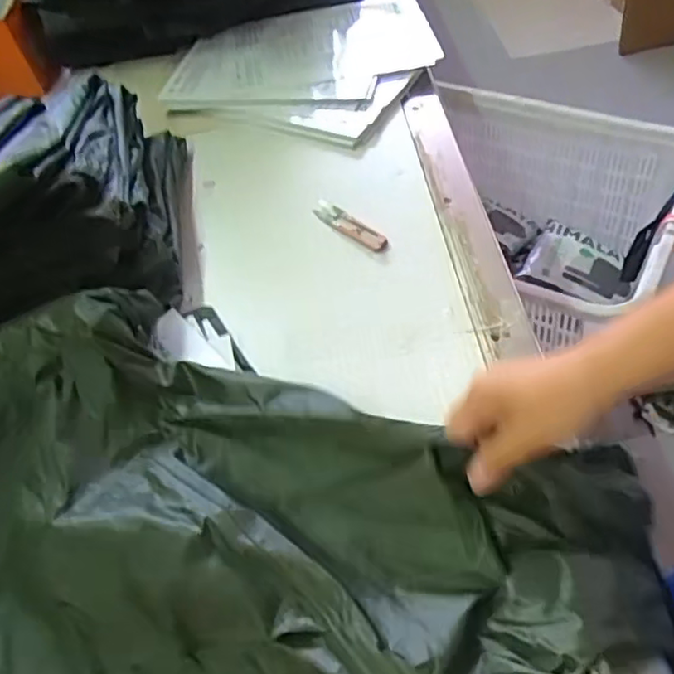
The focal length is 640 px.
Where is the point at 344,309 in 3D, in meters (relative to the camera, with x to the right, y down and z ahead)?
(0.008, -0.026, 0.600)

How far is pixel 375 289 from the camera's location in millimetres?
608

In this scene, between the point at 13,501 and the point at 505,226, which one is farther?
the point at 505,226

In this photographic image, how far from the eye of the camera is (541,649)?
1.226ft

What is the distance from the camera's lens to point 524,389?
1.337 feet

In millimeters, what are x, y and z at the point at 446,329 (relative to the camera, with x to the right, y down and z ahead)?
(97, -7, 565)

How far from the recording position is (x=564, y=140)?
5.213ft

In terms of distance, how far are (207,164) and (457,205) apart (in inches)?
11.83

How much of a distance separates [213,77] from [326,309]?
431mm

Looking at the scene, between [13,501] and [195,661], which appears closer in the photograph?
[195,661]

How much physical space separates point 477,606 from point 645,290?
2.989ft

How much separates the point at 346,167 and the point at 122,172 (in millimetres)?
247

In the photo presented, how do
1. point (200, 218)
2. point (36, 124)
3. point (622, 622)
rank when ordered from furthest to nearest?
point (200, 218)
point (36, 124)
point (622, 622)

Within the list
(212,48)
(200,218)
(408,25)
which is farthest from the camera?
(408,25)

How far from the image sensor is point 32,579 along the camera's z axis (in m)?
0.44

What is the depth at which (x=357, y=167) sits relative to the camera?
732mm

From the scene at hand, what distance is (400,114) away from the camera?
30.53 inches

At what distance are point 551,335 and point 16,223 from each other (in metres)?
0.98

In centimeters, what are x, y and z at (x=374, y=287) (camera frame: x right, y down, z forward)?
(3.6, -4.8, 61.0)

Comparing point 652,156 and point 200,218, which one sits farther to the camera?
point 652,156

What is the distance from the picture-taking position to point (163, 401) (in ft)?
1.69

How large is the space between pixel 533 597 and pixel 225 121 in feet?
2.12

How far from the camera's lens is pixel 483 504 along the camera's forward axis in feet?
1.44
